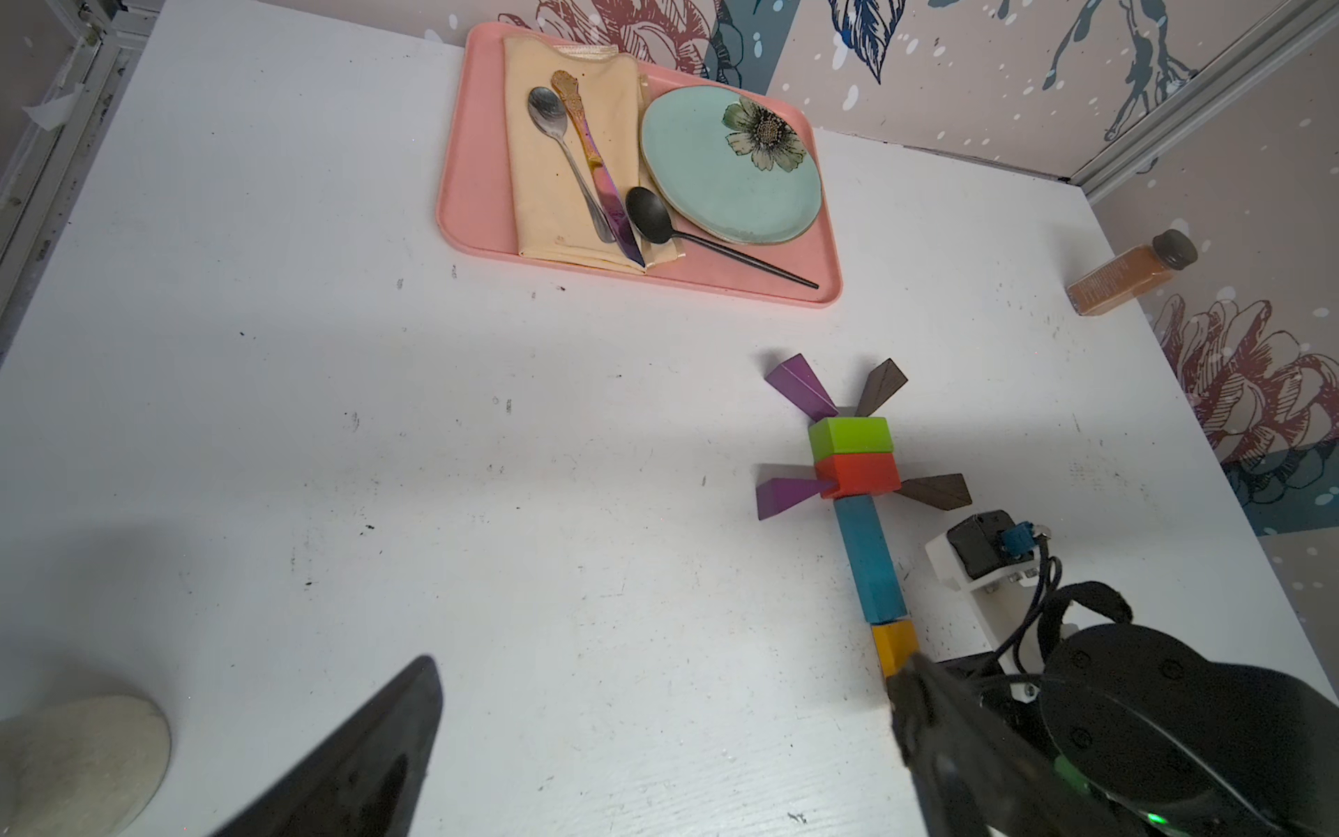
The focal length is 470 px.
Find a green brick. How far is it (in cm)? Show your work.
Position in the image: (839, 434)
Edges: (810, 441), (889, 431)
Apparent size = √((889 − 810)² + (441 − 431)²) = 80 px
Actual size ≈ 6.9 cm
Depth = focal length × actual size ÷ apparent size = 470 × 6.9 ÷ 80 = 40.5 cm
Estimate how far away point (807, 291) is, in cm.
47.5
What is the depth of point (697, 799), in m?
0.29
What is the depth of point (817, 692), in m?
0.34
